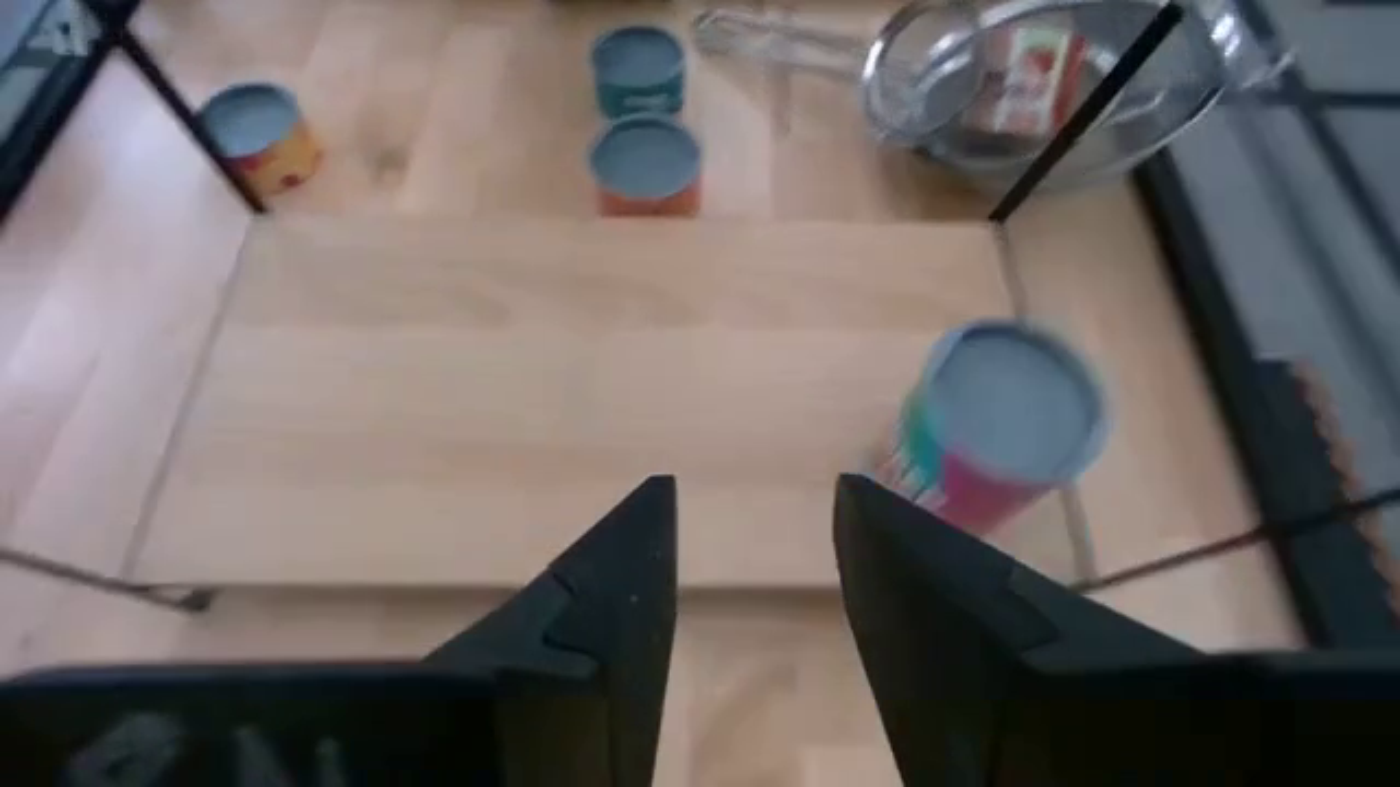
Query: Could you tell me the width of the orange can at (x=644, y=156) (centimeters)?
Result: Side to side, the width of the orange can at (x=644, y=156) is about 5.9 centimeters.
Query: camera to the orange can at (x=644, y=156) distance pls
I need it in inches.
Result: The distance from the camera to the orange can at (x=644, y=156) is 15.7 inches.
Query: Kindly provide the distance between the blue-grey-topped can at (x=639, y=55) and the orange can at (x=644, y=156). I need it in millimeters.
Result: The distance from the blue-grey-topped can at (x=639, y=55) to the orange can at (x=644, y=156) is 119 millimeters.
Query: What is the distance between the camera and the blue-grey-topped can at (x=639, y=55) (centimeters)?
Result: The range from the camera to the blue-grey-topped can at (x=639, y=55) is 47.2 centimeters.
